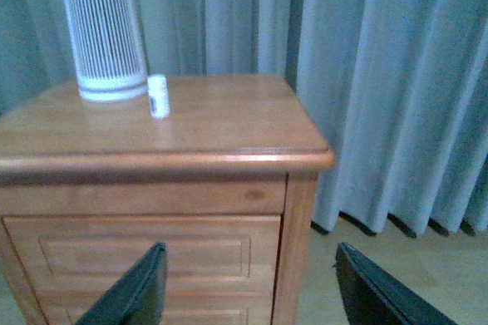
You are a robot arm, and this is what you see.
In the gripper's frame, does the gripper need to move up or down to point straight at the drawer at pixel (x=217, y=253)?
Down

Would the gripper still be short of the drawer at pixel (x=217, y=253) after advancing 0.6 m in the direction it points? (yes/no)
No

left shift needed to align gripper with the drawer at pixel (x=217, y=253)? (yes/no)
Yes

